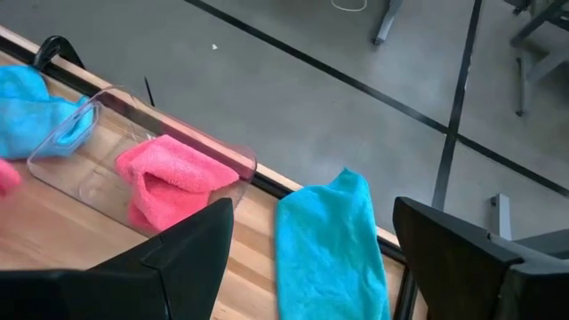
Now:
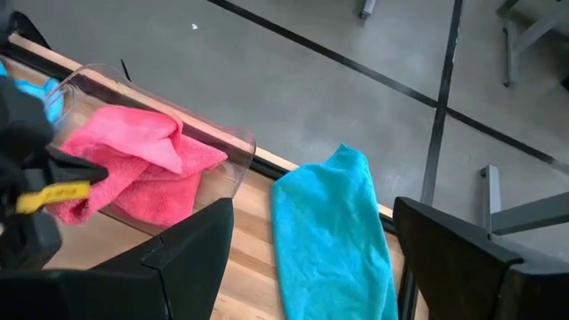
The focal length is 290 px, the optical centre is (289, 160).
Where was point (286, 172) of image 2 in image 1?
[291, 191]
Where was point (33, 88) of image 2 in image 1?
[67, 104]
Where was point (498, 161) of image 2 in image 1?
[509, 190]
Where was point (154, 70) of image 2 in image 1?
[173, 86]
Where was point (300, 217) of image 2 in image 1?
[301, 235]
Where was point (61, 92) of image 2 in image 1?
[90, 107]
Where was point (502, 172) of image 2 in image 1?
[513, 202]
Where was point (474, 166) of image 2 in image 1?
[484, 194]
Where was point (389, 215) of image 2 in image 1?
[388, 239]
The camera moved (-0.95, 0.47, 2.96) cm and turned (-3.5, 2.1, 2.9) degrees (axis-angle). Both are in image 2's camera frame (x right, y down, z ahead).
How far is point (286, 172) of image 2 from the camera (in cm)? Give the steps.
In image 1: (291, 191)
Lens distortion: small
Without the rotation = (291, 191) rotated by (3.5, -2.1, -2.9) degrees = (281, 173)
Shift in x = 281 − 286 = -5 px, too small to triangulate
Depth by eye ≈ 47.6 cm
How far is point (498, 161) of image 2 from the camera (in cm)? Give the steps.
In image 1: (509, 190)
Lens distortion: small
Without the rotation = (509, 190) rotated by (3.5, -2.1, -2.9) degrees = (493, 161)
Shift in x = 493 − 498 = -5 px, too small to triangulate
Depth by eye ≈ 181.0 cm
